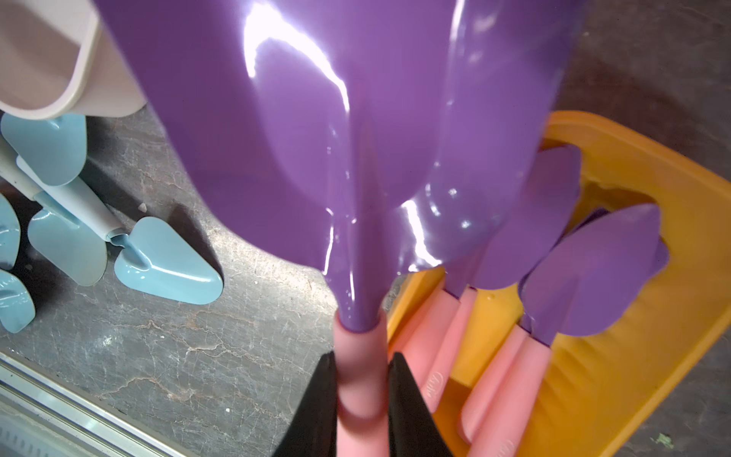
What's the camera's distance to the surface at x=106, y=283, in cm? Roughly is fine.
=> 27 cm
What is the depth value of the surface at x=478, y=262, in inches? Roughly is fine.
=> 8 in
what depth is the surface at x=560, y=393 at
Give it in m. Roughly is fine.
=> 0.21 m
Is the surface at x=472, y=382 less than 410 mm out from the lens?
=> yes
